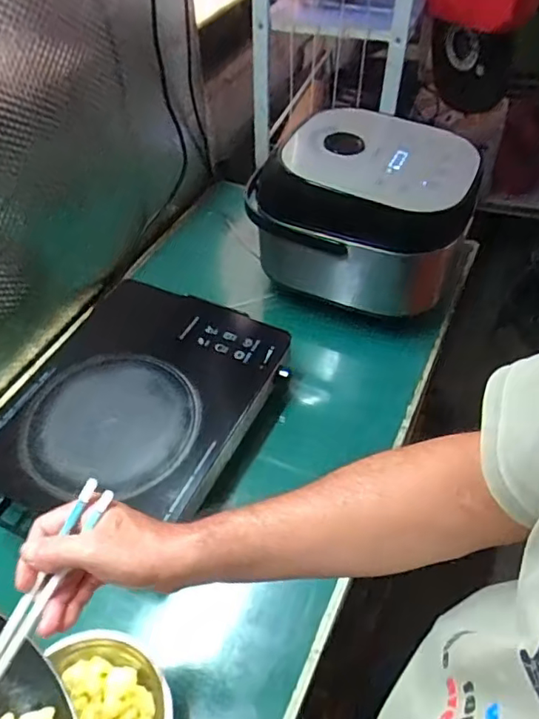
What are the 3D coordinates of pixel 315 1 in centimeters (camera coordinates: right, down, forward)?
(9.5, -73.1, 113.7)

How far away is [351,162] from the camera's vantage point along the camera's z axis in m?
0.89

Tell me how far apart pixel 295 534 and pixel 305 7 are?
1126mm

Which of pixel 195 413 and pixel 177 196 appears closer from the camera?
pixel 195 413

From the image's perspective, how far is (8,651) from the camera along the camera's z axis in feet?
1.52

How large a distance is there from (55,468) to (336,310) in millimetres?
538

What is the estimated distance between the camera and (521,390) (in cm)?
38.1

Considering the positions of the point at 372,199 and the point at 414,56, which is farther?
the point at 414,56

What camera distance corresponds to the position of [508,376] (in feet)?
1.34

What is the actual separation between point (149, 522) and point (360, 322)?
671mm

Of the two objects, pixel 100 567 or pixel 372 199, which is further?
pixel 372 199

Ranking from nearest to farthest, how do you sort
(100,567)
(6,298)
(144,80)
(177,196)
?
(100,567)
(6,298)
(144,80)
(177,196)

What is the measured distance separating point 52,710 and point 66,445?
0.32m

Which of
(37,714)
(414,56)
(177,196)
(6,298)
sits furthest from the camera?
(414,56)

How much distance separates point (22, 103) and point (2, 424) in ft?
1.50

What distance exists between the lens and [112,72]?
3.049 ft

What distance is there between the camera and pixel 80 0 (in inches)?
32.36

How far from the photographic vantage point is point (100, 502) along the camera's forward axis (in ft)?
1.41

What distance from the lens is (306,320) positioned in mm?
1021

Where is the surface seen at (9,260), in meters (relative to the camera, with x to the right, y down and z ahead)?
(-0.401, -0.153, 0.858)

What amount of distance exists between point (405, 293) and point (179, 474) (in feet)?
1.49

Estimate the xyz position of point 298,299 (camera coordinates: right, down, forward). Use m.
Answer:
(0.052, -0.110, 1.012)

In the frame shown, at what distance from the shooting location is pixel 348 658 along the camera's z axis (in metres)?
1.20
